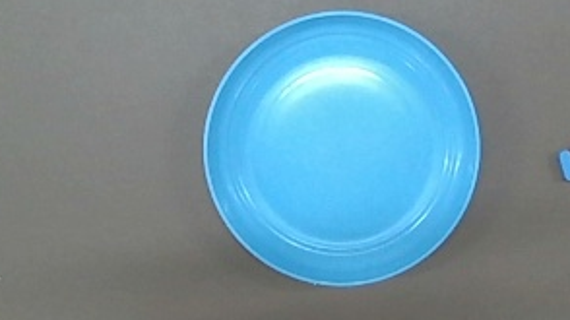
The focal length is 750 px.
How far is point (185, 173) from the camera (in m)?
0.562
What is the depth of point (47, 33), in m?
0.550
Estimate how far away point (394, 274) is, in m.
0.546
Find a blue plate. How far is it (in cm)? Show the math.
Location: (340, 130)
Edges: (204, 148), (479, 148)
Apparent size = 479 − 204 = 275 px
Physical size ≈ 19.7 cm
Depth = focal length × physical size ÷ apparent size = 750 × 19.7 ÷ 275 = 53.7 cm
